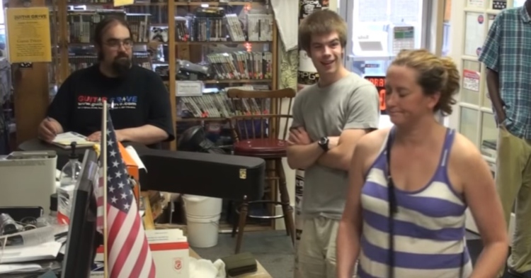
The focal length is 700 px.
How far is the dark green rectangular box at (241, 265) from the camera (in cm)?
245.1
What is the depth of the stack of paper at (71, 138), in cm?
317.8
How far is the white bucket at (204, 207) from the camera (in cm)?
448.4
